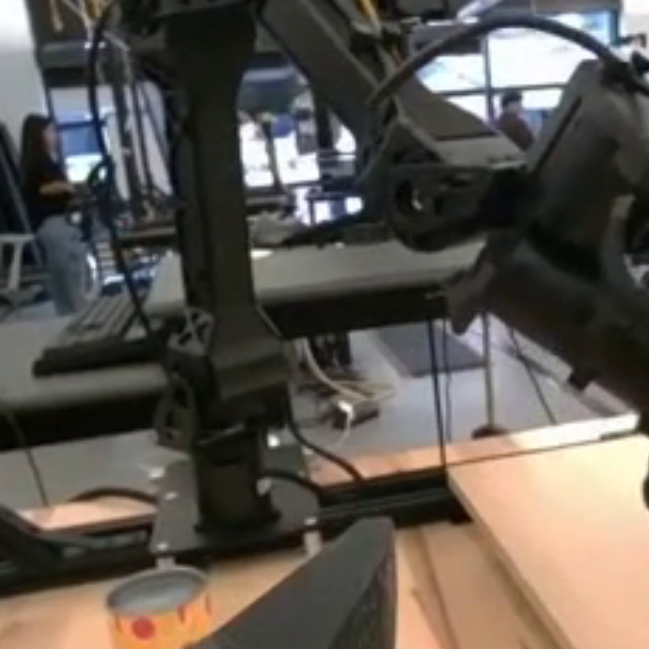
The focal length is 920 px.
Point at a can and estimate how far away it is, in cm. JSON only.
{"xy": [159, 605], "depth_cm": 56.0}
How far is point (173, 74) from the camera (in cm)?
57.7
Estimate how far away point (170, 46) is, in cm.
56.8
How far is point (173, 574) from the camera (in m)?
0.595
